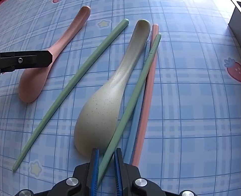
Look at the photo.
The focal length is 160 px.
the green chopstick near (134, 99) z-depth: 0.137 m.
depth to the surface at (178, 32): 0.159 m.
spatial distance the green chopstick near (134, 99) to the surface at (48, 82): 0.103 m.
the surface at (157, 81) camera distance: 0.143 m.
